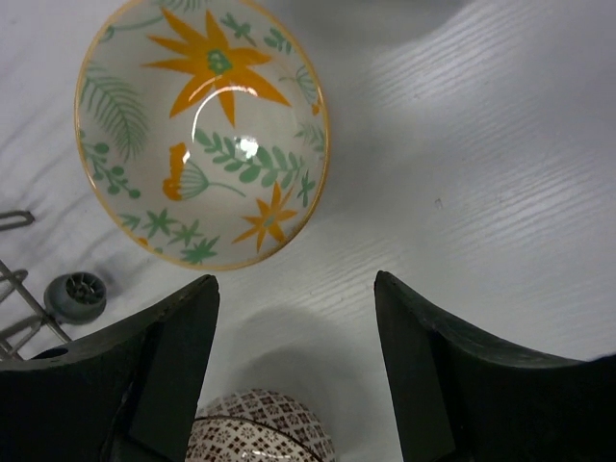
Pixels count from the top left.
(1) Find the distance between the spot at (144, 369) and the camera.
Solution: 0.083m
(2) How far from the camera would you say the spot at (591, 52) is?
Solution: 0.169m
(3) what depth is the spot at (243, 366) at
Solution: 0.259m
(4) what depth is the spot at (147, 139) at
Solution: 0.201m
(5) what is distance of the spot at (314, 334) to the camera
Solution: 0.240m
